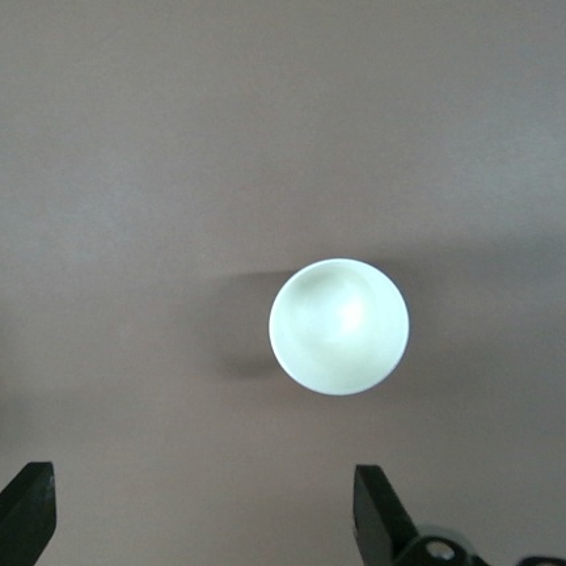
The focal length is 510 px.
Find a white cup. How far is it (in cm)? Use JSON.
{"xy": [338, 315], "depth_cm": 34.4}
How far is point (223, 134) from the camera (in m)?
0.353
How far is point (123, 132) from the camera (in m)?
0.355
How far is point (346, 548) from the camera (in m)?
0.386
